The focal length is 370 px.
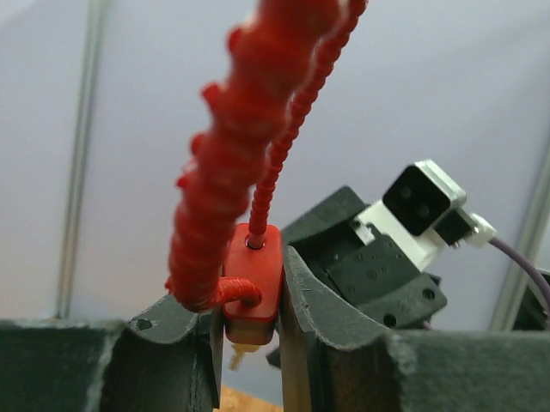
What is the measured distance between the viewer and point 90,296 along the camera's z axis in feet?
3.23

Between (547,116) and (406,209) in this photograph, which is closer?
(406,209)

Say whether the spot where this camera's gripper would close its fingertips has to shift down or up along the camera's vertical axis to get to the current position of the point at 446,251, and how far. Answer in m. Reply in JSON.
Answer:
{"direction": "down", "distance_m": 0.071}

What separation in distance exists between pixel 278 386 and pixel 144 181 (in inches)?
23.07

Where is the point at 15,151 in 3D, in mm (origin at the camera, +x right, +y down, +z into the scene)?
(-560, -118, 773)

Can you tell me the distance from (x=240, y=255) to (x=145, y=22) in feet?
3.01

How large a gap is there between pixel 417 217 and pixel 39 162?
2.852ft

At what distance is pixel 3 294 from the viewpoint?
818mm

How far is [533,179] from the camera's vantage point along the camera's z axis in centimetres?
69.9

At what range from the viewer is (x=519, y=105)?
69.2 cm

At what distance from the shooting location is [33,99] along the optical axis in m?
0.79

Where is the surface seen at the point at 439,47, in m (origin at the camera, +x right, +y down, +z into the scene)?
(0.310, -0.299, 0.712)

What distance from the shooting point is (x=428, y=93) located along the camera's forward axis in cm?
72.6

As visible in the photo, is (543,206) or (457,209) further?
(543,206)

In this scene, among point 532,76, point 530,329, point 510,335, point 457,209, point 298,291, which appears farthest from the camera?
point 530,329

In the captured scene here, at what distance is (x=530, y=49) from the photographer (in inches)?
26.73

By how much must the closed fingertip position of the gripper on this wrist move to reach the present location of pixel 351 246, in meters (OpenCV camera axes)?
(0.060, 0.009, 0.107)

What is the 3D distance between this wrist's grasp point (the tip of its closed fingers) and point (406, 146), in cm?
66.8

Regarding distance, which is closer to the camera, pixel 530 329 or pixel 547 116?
pixel 547 116

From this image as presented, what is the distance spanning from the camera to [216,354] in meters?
0.10

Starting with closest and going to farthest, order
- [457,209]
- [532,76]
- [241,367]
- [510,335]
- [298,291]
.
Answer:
[510,335], [298,291], [457,209], [532,76], [241,367]

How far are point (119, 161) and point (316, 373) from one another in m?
0.95

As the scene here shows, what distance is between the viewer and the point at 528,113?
690 millimetres

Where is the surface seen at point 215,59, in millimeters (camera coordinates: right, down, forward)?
(-135, -330, 832)

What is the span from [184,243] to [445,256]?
78.0 cm

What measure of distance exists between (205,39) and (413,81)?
45.7 centimetres

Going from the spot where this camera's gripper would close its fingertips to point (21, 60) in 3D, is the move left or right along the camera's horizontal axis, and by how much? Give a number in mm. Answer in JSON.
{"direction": "left", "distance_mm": 516}
